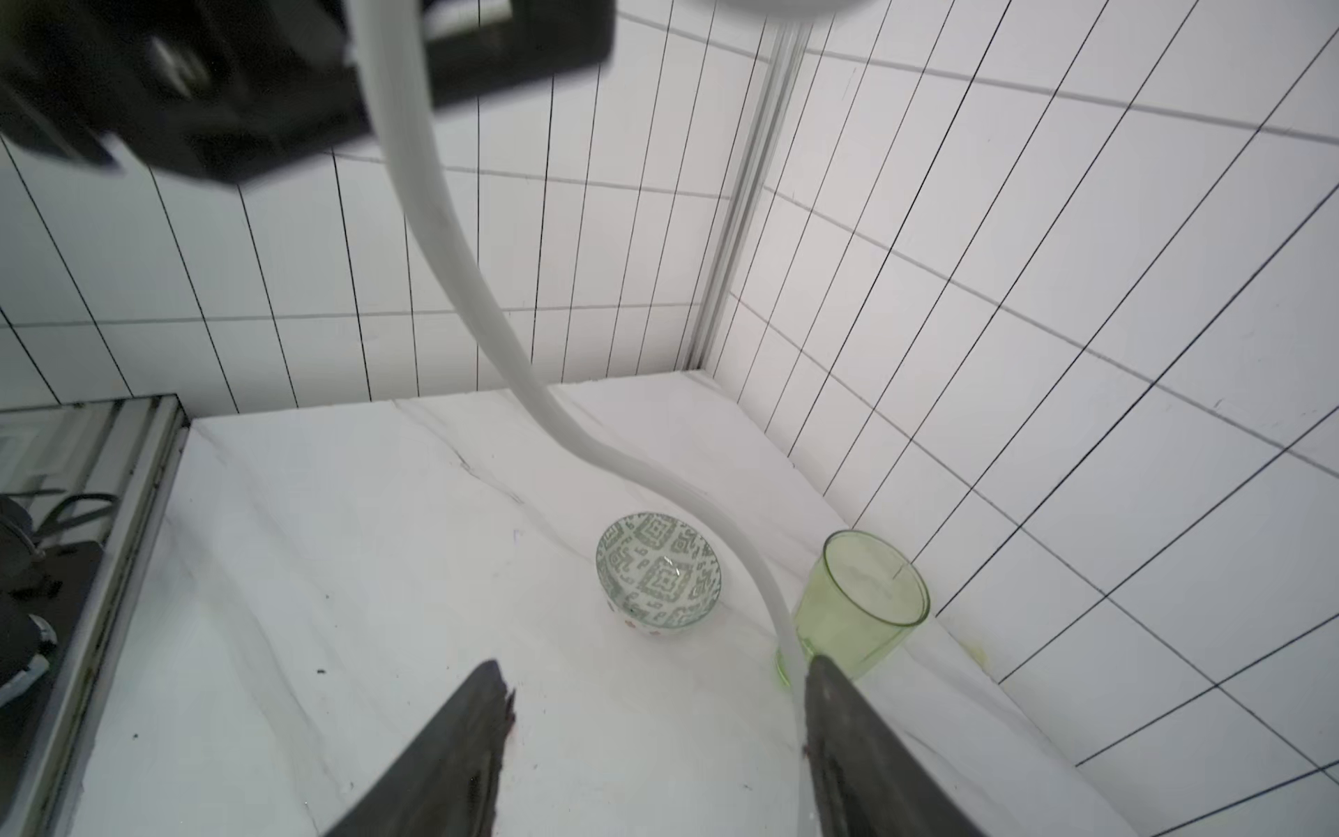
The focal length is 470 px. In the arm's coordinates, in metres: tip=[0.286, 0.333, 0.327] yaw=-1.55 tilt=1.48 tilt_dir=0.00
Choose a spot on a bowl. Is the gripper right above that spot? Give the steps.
Bowl: pixel (657, 568)
Going straight down, the gripper lands: below the image
Gap right in the image ≈ 0.070 m
Gap up in the image ≈ 0.274 m
Image right, in the arm's axes = (cos(yaw), sin(yaw)) = (cos(-1.55), sin(-1.55)) = (0.021, -1.000)
Image up, in the arm's axes = (-sin(yaw), cos(yaw)) = (1.000, 0.021)
Move = gap right * image right + gap up * image up = 0.070 * (0.021, -1.000) + 0.274 * (1.000, 0.021) = (0.275, -0.064) m
Goal = tip + move = (0.286, 0.333) + (0.275, -0.064) = (0.561, 0.269) m
Distance to move = sqrt(0.275^2 + (-0.064)^2) = 0.282 m
Lined up (within 0.02 m)? 0.282 >= 0.02, so no
